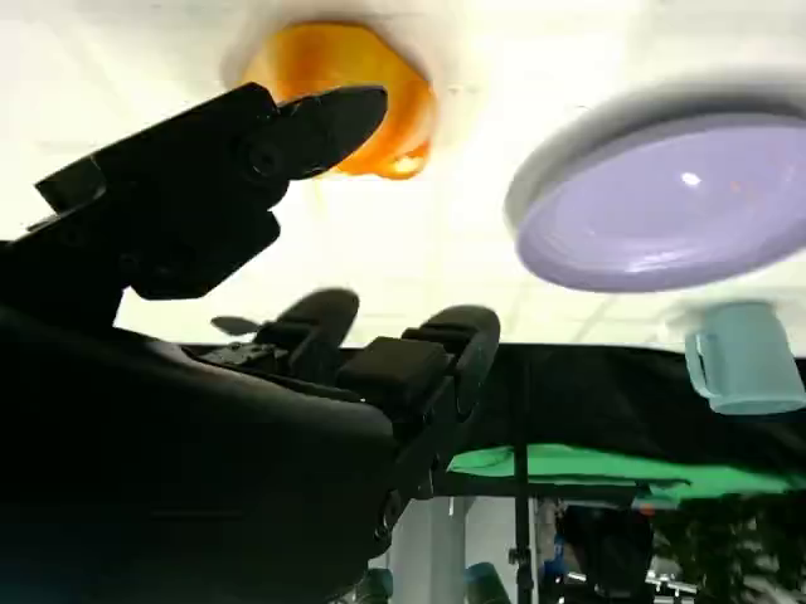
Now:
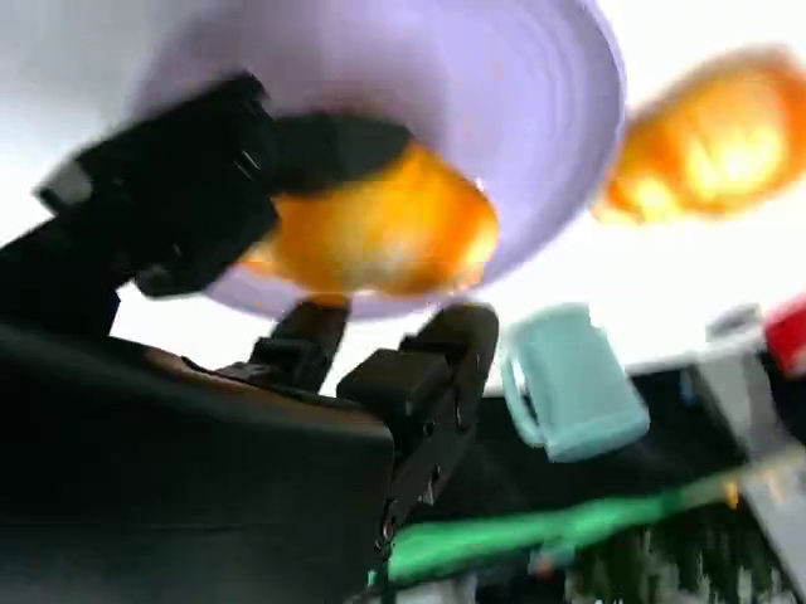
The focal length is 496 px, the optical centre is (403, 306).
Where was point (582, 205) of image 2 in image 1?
[803, 241]
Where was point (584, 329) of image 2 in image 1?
[764, 314]
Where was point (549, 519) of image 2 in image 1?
[670, 464]
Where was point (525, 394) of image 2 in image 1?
[698, 357]
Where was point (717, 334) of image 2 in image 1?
out of view
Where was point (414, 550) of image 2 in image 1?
[544, 458]
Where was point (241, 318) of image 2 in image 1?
[510, 270]
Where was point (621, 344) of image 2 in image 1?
[793, 331]
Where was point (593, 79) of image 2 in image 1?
out of view
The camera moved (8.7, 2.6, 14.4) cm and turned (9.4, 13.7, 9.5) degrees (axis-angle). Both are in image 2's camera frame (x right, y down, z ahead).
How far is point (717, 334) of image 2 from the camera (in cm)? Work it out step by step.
In image 1: out of view, so can't triangulate
Depth: about 50.9 cm
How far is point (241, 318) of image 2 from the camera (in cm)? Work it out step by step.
In image 1: (510, 270)
Lens distortion: small
Corrected for the turn = (510, 270) rotated by (-9.4, -13.7, -9.5) degrees = (390, 344)
Disparity in x = 390 - 241 = 149 px
Pixels from centre = 390 - 403 = -13 px
Depth = (focal length * move right - pixels from centre * move ahead) / disparity = (496 * 8.7 - (-13) * 14.4) / 149 = (4315.2 - (-187.2)) / 149 = 4502.4 / 149 = 30.2 cm
